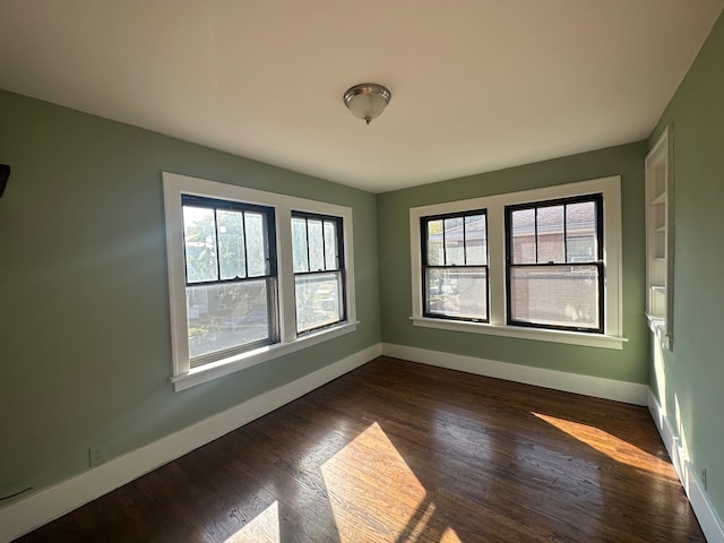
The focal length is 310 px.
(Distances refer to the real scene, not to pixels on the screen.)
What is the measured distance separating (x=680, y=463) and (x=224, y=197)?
3.79 meters

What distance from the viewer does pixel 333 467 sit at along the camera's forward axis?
2215 mm

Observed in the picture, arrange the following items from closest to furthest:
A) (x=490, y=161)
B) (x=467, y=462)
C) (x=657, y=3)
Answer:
(x=657, y=3)
(x=467, y=462)
(x=490, y=161)

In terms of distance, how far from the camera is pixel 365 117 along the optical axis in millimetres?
1928

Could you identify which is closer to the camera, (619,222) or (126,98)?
(126,98)

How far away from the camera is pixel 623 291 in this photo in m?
2.96

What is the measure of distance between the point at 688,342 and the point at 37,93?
4.04 m

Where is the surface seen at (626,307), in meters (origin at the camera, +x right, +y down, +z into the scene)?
(2.54, 0.34, 2.96)

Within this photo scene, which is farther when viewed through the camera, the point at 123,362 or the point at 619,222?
the point at 619,222

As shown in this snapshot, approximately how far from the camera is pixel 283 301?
319cm

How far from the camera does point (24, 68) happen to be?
1.52 meters

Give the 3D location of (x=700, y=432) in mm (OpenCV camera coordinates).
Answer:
(1855, 883, 1683)

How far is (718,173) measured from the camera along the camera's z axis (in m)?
1.42

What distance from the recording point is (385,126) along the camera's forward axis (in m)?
2.31

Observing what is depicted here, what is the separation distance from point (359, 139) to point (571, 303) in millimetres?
2779

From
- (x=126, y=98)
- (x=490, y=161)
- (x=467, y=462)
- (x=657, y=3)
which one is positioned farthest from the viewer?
(x=490, y=161)

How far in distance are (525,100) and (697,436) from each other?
86.9 inches

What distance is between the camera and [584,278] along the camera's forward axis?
3.20 metres

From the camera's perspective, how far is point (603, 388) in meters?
3.10

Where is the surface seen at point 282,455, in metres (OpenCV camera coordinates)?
(-0.62, 1.42, 2.38)

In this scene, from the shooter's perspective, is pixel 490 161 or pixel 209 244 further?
pixel 490 161

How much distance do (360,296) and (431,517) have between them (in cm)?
281

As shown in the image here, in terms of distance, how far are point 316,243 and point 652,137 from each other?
333 cm
